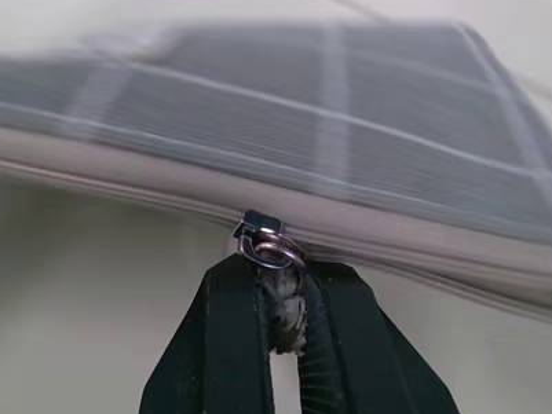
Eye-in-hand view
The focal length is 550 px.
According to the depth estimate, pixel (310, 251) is 89 millimeters from the camera.
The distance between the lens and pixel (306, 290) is 79 millimeters.
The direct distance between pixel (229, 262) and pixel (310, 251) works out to 14 millimeters.
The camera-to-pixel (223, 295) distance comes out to 76 millimeters.
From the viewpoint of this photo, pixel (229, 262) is 83 millimeters away.
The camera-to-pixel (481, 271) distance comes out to 91 millimeters.
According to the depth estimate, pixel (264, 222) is 85 millimeters from the camera.
